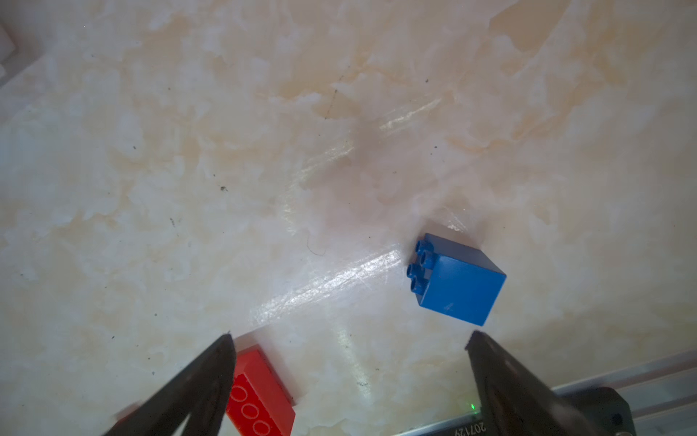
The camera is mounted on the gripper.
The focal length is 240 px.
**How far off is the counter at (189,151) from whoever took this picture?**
15.8 centimetres

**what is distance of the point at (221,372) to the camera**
8.6 centimetres

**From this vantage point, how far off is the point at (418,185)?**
15.4 centimetres

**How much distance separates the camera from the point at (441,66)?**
13.8 centimetres

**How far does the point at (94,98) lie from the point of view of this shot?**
15.4 centimetres

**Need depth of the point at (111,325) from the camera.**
19.4 centimetres

